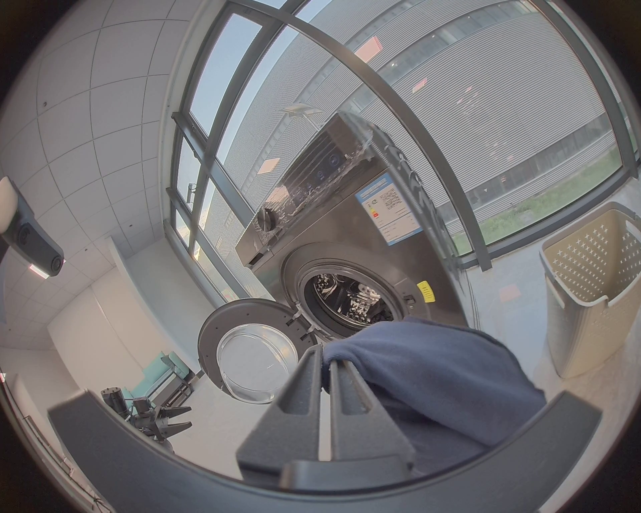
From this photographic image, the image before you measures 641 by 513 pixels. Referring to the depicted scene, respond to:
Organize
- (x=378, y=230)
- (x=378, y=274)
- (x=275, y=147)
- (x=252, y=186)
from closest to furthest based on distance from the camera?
1. (x=378, y=230)
2. (x=378, y=274)
3. (x=275, y=147)
4. (x=252, y=186)

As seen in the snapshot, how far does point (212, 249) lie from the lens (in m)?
2.654

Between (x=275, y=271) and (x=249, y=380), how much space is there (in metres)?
0.425

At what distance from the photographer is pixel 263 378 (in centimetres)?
53.0

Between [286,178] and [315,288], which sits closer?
[286,178]

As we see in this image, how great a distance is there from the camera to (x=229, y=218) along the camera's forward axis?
6.274 ft

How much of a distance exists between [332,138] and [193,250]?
4.005m

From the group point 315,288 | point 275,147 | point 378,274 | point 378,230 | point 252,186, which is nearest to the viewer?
point 378,230

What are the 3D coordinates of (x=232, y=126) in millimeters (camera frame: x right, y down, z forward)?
(-792, -1153, 1219)

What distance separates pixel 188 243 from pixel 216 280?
108.2cm

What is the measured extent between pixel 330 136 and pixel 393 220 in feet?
0.571

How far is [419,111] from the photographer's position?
0.662m

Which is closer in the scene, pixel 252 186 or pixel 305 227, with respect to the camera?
pixel 305 227

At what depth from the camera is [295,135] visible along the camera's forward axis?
1.036 m

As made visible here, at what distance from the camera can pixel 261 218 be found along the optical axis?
0.425m

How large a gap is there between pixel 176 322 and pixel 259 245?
12.974ft

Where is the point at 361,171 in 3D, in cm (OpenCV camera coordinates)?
(6.5, -13.4, 25.8)

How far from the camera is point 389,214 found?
27.4 cm

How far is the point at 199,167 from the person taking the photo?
1.711 metres

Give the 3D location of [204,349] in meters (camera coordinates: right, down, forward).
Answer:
(-0.428, 0.347, 0.510)

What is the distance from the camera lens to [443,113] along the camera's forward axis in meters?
0.607

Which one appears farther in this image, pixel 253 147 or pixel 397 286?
pixel 253 147

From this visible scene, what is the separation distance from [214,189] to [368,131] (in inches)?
83.74
